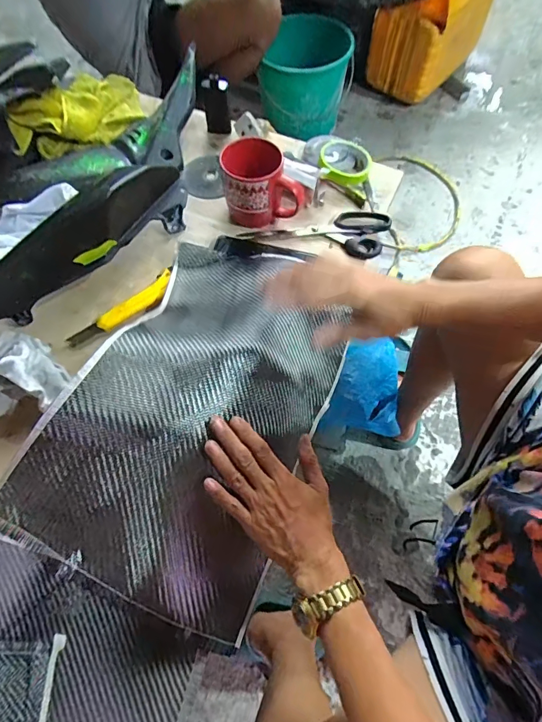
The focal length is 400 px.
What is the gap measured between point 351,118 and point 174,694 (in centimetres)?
146.4

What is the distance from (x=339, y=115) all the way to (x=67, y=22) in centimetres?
78.6

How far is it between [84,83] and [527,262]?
1098 mm

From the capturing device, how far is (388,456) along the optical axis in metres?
0.871

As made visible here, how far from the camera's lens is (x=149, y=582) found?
393 mm

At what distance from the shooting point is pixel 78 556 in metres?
0.385

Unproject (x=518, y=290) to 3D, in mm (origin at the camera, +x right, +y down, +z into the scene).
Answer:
(247, -70, 400)

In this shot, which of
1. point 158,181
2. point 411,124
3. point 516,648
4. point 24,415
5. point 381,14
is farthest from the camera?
point 411,124

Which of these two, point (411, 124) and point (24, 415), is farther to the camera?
point (411, 124)

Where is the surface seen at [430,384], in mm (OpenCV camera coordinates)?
(326, 49, 821)

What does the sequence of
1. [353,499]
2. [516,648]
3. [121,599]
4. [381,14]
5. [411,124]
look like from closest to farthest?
[516,648] < [121,599] < [353,499] < [381,14] < [411,124]

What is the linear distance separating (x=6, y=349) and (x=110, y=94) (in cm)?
52.3

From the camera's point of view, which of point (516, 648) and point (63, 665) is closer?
point (516, 648)

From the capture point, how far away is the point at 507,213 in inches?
43.66

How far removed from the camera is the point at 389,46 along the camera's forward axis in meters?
1.163

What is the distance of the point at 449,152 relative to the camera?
1.177 metres

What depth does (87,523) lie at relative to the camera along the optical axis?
381mm

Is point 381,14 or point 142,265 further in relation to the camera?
point 381,14

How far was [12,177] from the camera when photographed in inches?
24.39

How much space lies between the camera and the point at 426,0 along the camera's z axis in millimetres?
1092

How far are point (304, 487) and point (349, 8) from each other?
4.500 ft

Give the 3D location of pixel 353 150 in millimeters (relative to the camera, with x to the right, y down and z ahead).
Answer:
(141, -362, 692)

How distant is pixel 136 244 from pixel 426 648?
0.648 meters
